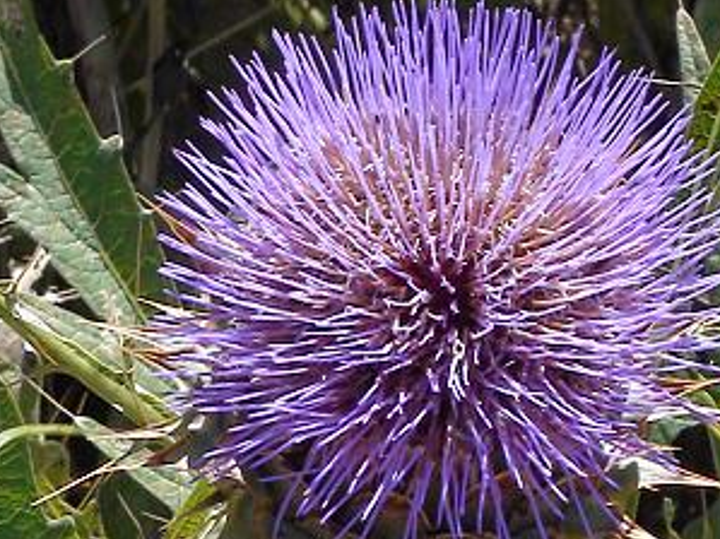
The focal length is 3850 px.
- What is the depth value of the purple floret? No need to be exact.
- 25 in.
